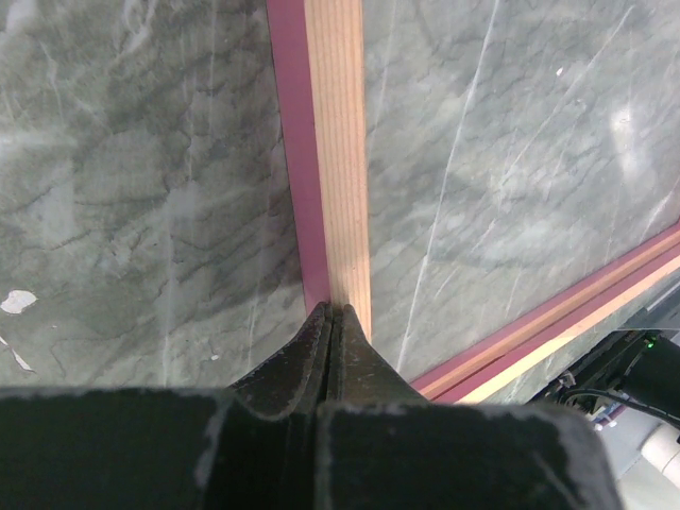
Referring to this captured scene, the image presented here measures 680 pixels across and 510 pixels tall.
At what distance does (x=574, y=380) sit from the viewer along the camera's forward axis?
367mm

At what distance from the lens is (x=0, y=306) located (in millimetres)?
113

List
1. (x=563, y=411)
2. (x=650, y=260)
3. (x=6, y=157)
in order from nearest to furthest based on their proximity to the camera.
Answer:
1. (x=563, y=411)
2. (x=6, y=157)
3. (x=650, y=260)

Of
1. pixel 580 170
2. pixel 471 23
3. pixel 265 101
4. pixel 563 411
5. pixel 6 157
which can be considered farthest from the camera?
pixel 580 170

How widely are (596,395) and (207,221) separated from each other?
1.260ft

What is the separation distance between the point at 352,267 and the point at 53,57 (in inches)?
3.52

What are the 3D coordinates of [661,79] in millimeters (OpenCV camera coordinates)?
(167, -91, 231)

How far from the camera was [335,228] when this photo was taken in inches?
5.21

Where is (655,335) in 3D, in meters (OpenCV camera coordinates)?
(0.289, 0.074, 0.407)

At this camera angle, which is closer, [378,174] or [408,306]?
[378,174]

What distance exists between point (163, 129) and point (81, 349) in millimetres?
66

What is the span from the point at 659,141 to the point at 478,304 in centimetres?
15.1

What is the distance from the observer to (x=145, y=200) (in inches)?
4.70

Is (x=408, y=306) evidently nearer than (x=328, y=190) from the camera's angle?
No

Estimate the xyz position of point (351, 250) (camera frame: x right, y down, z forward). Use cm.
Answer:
(0.4, -0.1, 13.8)

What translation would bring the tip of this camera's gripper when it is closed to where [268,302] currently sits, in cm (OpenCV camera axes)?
(-2.3, -0.2, 0.9)

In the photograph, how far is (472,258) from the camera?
0.696 ft

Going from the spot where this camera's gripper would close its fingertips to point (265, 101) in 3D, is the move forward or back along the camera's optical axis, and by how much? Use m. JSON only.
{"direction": "back", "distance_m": 0.025}

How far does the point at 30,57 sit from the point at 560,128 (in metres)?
0.195

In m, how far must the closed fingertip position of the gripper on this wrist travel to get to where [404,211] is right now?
0.049

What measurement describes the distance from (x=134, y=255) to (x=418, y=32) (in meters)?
0.106

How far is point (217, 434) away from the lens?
0.111ft

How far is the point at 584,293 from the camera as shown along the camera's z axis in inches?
11.49

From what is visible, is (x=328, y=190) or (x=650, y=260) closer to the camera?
(x=328, y=190)

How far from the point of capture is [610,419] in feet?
1.447

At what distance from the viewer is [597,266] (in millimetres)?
298

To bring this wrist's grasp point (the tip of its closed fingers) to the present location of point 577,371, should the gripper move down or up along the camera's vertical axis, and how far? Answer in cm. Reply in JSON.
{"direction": "down", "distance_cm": 7.7}
